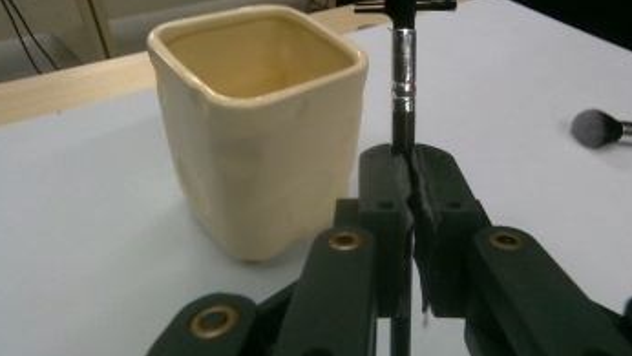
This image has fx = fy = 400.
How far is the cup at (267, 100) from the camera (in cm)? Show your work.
Real size ≈ 12.8 cm
Endpoints: (248, 8), (296, 240)
Apparent size = √((296 − 248)² + (240 − 8)²) = 237 px
Depth = focal length × real size ÷ apparent size = 400 × 12.8 ÷ 237 = 21.6 cm
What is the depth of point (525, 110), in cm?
38.2
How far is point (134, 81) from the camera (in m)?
0.36
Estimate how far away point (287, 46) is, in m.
0.23
